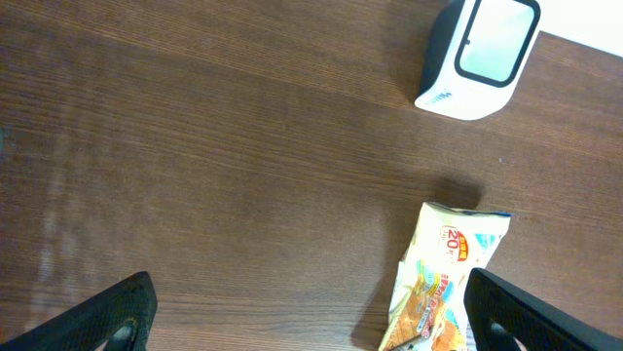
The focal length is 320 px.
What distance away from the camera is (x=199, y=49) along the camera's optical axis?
33.4 centimetres

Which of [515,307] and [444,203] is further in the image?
[444,203]

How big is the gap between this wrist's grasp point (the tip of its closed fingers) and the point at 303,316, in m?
0.290

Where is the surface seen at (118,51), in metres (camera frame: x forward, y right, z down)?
(0.318, -0.198, -0.127)

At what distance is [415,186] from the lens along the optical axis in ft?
1.264

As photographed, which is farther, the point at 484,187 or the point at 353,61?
the point at 484,187

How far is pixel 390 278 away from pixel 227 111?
0.885ft

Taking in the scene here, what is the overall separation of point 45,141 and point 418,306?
431mm

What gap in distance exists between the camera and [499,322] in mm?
78

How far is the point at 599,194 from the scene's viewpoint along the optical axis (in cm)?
44.4

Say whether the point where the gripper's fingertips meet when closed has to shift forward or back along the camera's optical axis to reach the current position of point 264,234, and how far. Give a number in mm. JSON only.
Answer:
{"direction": "forward", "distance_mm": 253}

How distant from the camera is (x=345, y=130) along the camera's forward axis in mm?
367

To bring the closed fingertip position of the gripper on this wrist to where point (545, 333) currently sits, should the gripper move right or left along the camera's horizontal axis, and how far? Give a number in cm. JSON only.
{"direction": "right", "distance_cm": 5.0}

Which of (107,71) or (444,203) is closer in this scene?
(107,71)

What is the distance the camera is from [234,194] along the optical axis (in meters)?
0.342

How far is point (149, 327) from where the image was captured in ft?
0.307

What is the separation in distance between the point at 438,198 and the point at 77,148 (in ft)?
1.319

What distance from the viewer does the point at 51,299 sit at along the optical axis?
1.001 ft

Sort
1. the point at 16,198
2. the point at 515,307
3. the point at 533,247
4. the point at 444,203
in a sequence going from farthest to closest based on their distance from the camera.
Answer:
the point at 533,247 → the point at 444,203 → the point at 16,198 → the point at 515,307

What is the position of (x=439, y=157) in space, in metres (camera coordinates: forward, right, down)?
(0.392, 0.158, -0.023)

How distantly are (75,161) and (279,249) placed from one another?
0.224 m

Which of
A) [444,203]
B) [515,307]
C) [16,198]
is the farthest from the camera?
[444,203]

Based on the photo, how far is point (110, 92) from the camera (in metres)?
0.317

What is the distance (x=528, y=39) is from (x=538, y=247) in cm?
27.1

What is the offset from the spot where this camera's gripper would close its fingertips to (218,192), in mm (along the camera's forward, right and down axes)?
(243, -100, -16)

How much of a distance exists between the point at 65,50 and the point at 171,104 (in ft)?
0.363

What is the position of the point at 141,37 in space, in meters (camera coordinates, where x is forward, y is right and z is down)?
(0.322, -0.176, -0.142)
